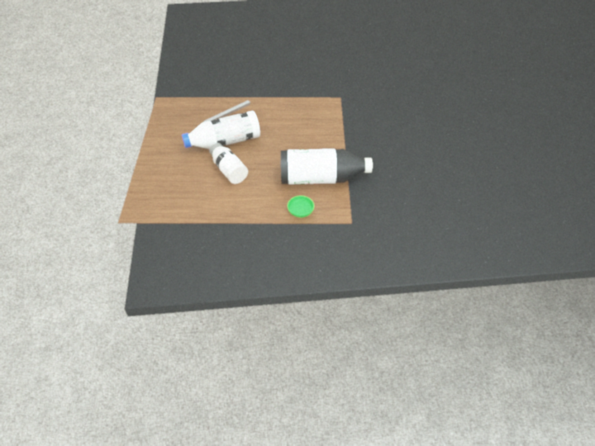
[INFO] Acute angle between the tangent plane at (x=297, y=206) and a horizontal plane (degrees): 0 degrees
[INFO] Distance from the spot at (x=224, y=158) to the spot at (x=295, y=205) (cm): 17.9 cm
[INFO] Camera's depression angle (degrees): 50 degrees
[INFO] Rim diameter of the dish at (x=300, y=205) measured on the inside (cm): 4.8 cm
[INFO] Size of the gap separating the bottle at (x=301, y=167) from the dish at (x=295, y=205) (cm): 2.9 cm
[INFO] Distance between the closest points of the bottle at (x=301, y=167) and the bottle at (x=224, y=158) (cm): 6.9 cm
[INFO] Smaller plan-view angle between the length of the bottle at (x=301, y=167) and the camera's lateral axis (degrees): 2 degrees
